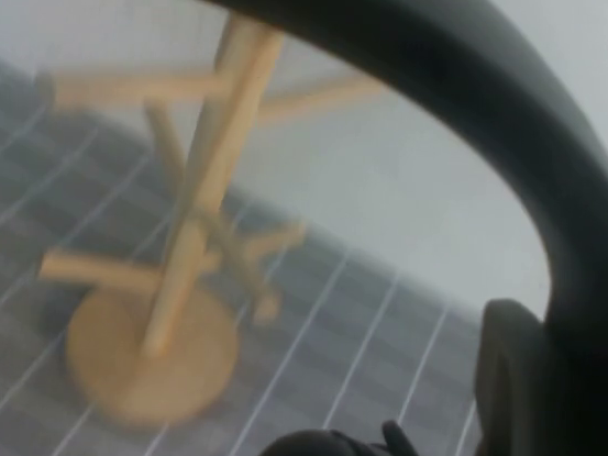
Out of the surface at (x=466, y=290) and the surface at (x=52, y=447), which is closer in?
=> surface at (x=52, y=447)
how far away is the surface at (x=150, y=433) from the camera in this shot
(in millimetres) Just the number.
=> 415
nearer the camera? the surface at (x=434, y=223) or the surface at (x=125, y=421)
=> surface at (x=125, y=421)
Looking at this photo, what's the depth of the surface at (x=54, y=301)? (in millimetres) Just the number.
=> 454
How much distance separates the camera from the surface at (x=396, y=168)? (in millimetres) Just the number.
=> 581
